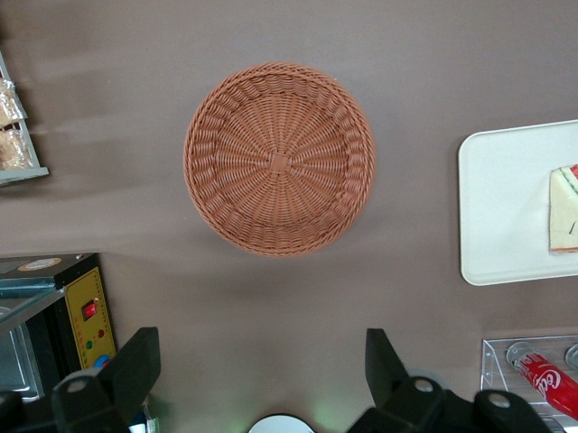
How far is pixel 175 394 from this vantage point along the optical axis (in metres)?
0.699

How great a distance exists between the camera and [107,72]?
56.2 centimetres

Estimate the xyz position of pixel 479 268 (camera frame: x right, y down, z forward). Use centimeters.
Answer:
(33.1, 8.3, 61.5)

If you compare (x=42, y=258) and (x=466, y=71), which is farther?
(x=42, y=258)

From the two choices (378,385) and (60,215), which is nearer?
(378,385)

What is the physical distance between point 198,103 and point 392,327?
522mm

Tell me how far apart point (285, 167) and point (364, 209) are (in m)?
0.153

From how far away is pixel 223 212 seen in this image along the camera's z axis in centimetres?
58.3

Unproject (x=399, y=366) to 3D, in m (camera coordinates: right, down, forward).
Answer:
(0.036, 0.048, 0.116)

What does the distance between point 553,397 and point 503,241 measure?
0.247m

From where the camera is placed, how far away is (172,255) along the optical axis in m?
0.631

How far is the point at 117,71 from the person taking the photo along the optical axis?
561 mm

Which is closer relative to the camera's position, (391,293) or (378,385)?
(378,385)

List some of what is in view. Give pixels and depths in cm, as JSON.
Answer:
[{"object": "empty basket", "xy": [279, 161], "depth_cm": 57.2}]

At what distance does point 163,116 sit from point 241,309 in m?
0.365

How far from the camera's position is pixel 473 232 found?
0.601m

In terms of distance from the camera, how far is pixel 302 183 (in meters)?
0.579

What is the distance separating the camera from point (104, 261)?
0.638 metres
